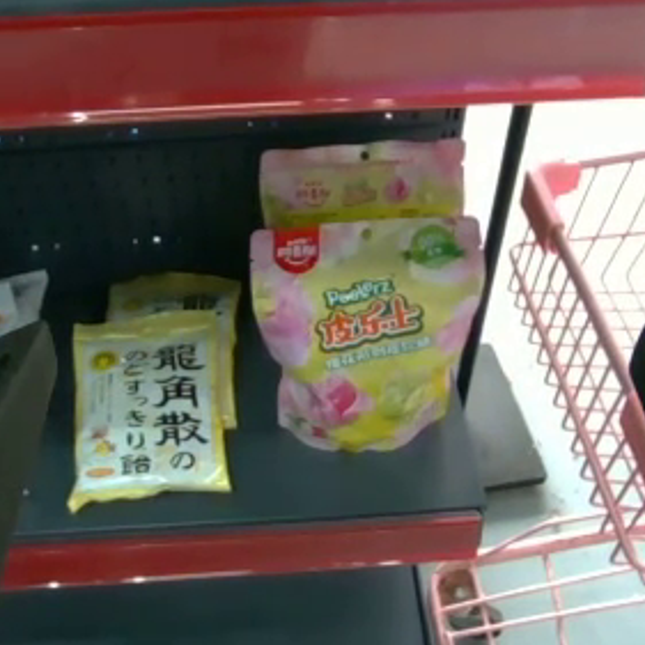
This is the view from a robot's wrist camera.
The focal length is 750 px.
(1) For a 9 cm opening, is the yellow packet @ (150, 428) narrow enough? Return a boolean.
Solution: False
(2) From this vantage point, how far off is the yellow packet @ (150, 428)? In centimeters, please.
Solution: The picture puts the yellow packet @ (150, 428) at a depth of 63.2 cm.
